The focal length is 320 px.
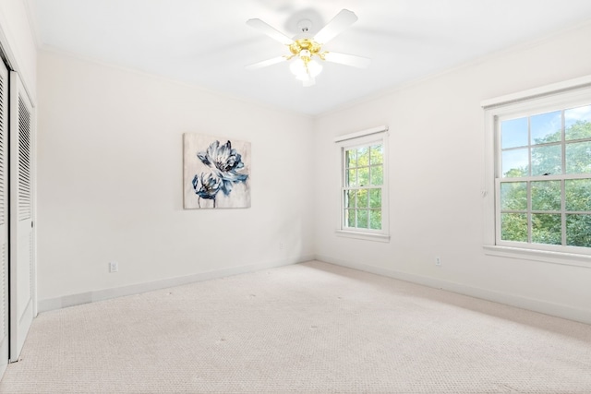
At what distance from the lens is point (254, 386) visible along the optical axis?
177 centimetres

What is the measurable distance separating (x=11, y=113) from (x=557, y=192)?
4.32 m

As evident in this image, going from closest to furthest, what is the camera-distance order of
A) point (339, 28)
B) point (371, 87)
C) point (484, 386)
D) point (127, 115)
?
point (484, 386), point (339, 28), point (127, 115), point (371, 87)

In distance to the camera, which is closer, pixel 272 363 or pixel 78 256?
pixel 272 363

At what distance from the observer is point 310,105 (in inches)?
188

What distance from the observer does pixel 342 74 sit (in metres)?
3.65

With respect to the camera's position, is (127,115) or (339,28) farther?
(127,115)

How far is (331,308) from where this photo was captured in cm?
301

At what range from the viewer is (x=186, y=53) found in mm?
3125

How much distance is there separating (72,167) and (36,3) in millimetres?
1394

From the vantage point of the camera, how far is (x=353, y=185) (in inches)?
189

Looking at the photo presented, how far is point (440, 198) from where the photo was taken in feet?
11.9

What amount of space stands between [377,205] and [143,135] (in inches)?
122

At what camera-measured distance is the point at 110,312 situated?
2889 millimetres

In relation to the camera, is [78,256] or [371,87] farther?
[371,87]

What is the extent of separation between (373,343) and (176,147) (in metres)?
2.99

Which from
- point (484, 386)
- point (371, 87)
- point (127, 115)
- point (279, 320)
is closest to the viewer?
point (484, 386)

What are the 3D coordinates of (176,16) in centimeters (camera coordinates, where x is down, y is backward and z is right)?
(-143, -250, -94)

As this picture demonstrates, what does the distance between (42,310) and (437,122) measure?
4.46 m

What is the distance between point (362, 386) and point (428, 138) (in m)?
2.89

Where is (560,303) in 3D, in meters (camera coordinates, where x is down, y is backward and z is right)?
(0.92, -2.75, 2.31)

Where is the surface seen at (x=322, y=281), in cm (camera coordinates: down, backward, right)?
(106, -395, 34)

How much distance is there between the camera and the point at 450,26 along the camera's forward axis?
2670 mm
